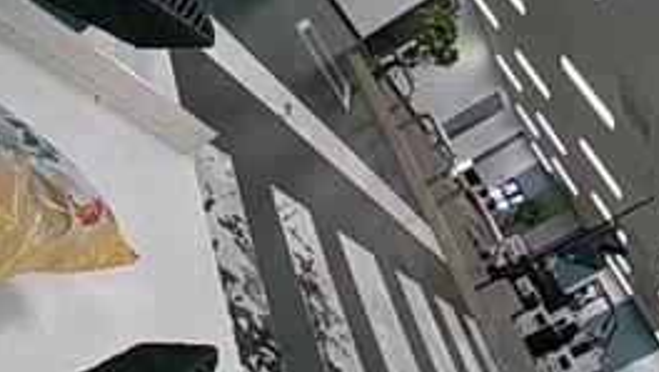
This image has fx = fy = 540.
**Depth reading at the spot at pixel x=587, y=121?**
7.64 metres

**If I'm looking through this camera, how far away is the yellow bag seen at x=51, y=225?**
0.29 metres

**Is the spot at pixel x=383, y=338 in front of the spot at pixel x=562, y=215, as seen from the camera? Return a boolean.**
true

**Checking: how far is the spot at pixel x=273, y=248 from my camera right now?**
2.61 metres

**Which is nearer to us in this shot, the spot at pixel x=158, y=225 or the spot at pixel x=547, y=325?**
the spot at pixel x=158, y=225

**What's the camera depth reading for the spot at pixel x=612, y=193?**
8.45 metres

